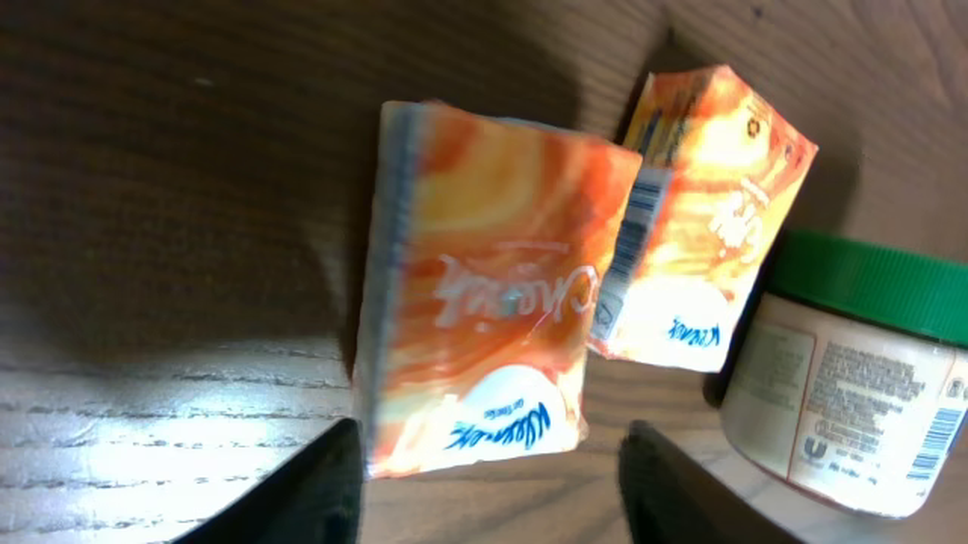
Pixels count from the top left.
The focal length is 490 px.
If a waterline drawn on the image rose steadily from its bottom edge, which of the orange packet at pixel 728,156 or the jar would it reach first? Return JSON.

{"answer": "the jar"}

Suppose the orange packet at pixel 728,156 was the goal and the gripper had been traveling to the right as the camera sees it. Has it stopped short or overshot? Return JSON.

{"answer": "stopped short"}

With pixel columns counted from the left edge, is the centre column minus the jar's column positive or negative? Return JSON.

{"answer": "negative"}

